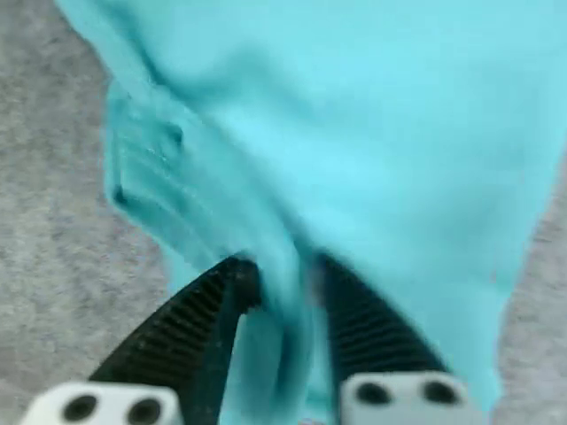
**how far the teal shirt at (354,133) from the spot at (49,130)
In centimeters, please.**
11.2 cm

**Estimate the true distance between the spot at (413,363) and the spot at (194,266). In centimeters, please.**
9.2 cm

**how much further is the spot at (194,266) than the teal shirt at (354,133) from the cam
In centimeters, please.**
3.0 cm

**Hey, which is nearer the camera, the spot at (564,116) or the spot at (49,130)?**
the spot at (564,116)

